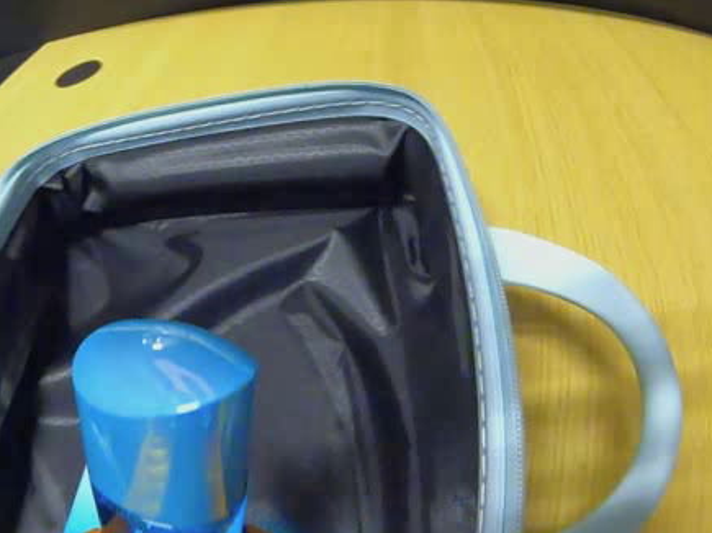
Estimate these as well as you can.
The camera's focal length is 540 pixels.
farther one between the spot at pixel (159, 427) and the spot at pixel (179, 293)	the spot at pixel (179, 293)
farther one between the open suitcase @ (477, 250) and the blue bottle @ (164, 479)	the open suitcase
farther one between the spot at pixel (13, 527) and the spot at pixel (262, 5)	the spot at pixel (262, 5)
farther one between the spot at pixel (318, 404) and the spot at pixel (432, 64)	the spot at pixel (432, 64)
